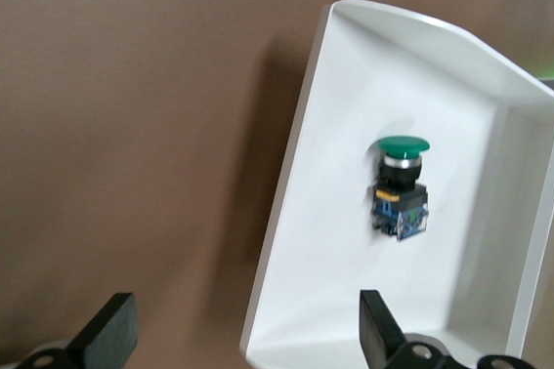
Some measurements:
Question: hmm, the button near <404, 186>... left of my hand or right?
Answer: right

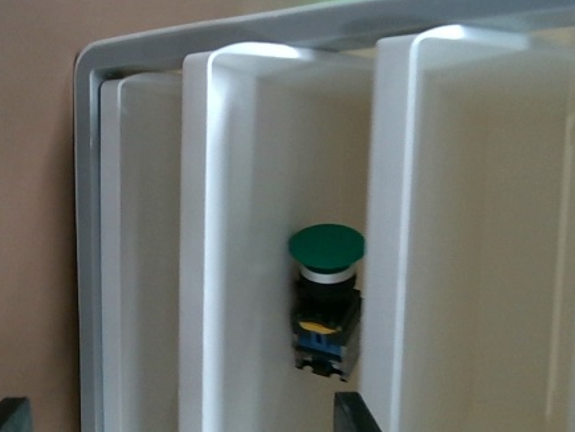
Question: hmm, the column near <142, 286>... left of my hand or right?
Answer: left

